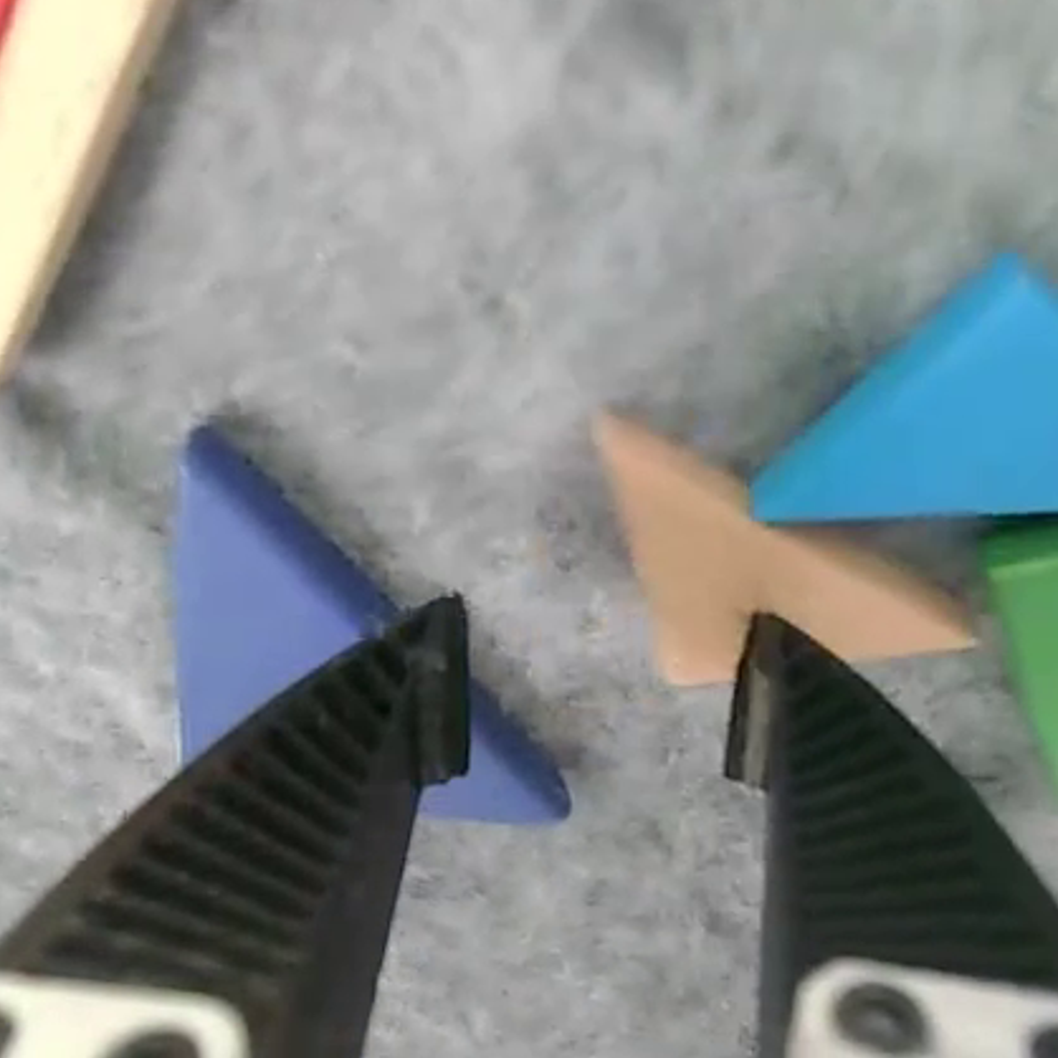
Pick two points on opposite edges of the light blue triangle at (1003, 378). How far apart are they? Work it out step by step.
Real span ~ 2.5 cm
Endpoints: (999, 257), (1008, 515)
Span in pixels = sqrt((1008 - 999)**2 + (515 - 257)**2) = 258 px
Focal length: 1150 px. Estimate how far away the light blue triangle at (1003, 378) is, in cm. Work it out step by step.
Depth = focal length * real span / span in pixels = 1150 * 2.5 / 258 = 11.1 cm
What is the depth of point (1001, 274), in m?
0.100
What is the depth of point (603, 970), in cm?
16.6
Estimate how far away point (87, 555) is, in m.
0.134
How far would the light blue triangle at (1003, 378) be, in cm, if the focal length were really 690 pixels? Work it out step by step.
Depth = focal length * real span / span in pixels = 690 * 2.5 / 258 = 6.7 cm
